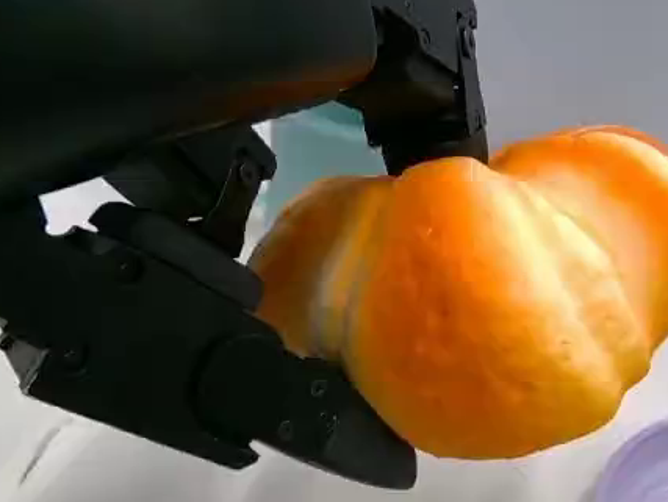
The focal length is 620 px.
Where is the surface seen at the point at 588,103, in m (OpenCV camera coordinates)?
(0.181, -0.105, 0.422)

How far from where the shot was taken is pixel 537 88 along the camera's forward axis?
427 mm

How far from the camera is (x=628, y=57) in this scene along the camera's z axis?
398mm

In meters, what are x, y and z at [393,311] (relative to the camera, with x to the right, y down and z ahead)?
(0.010, 0.010, 0.103)

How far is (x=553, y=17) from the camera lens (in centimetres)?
39.9

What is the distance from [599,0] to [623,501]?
0.309 metres

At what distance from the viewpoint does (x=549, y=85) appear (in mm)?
423

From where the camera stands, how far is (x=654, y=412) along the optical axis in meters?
0.291

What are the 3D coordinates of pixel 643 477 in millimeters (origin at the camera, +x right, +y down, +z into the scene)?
(126, 93, 242)

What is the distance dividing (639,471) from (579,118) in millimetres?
271

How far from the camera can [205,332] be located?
92mm

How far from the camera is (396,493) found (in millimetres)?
239

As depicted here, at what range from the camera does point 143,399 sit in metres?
0.087

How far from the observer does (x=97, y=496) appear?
225 millimetres

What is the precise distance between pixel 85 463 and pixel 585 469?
20.1 cm

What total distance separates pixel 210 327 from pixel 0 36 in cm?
4.9

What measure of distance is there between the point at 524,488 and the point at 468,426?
0.171m
